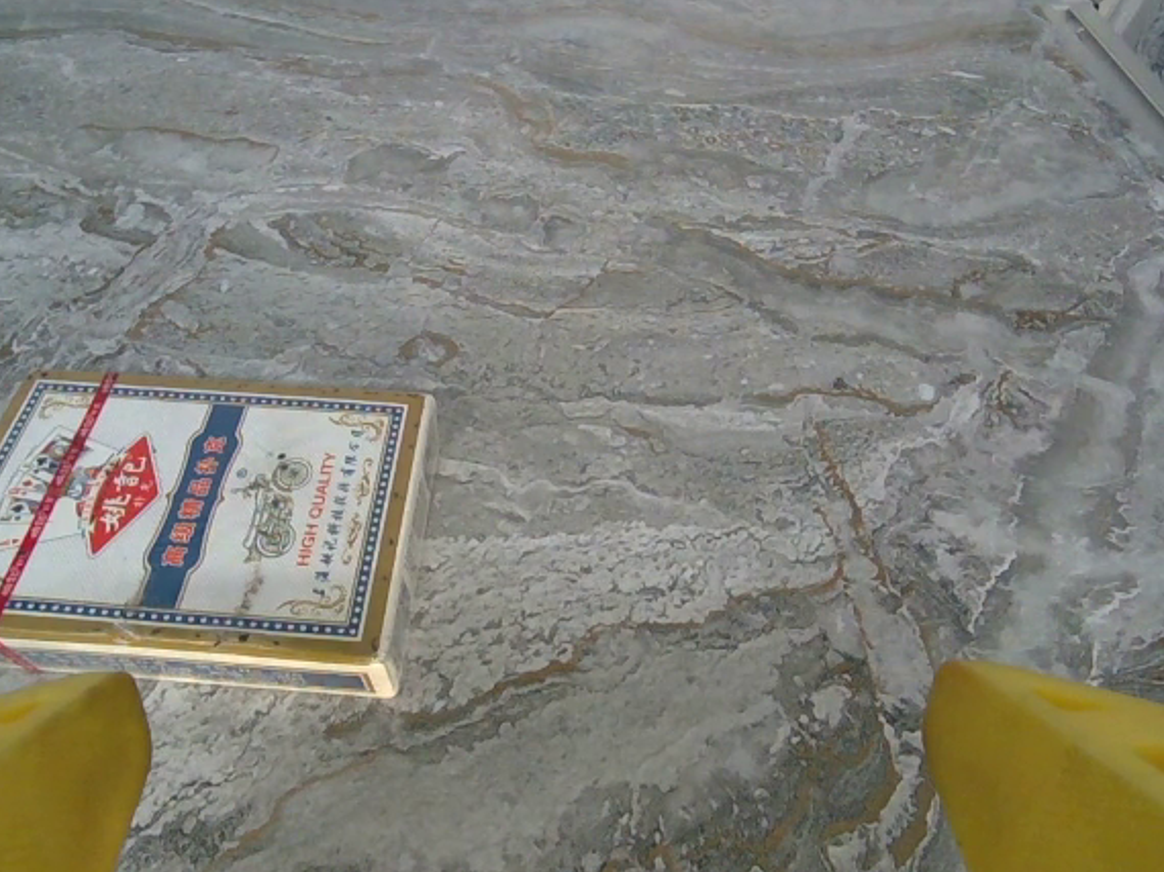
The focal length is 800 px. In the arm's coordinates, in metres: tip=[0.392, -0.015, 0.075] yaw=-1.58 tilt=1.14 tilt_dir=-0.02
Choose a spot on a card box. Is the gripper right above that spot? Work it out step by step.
Card box: pixel (180, 507)
Going straight down, the gripper lands at: (534, 822)
Offset right in the image ≈ -0.067 m
Offset up in the image ≈ 0.050 m
Image right, in the arm's axes = (cos(yaw), sin(yaw)) = (cos(-1.58), sin(-1.58)) = (-0.009, -1.000)
Image up, in the arm's axes = (-sin(yaw), cos(yaw)) = (1.000, -0.009)
Move = offset right × image right + offset up × image up = -0.067 × (-0.009, -1.000) + 0.050 × (1.000, -0.009) = (0.051, 0.067) m
New position = tip + move = (0.392, -0.015) + (0.051, 0.067) = (0.443, 0.052) m
Distance to move = √(0.051² + 0.067²) = 0.084 m
Lined up (within 0.02 m)? 0.084 ≥ 0.02, so no
